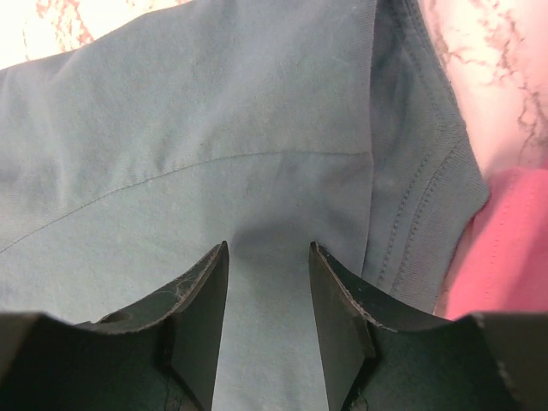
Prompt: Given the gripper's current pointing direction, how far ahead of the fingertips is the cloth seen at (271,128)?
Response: 3.8 cm

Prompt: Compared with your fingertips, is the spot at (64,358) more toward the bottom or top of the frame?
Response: bottom

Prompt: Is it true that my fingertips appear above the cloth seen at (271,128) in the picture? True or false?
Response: false

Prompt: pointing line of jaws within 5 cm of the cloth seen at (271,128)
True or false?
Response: true

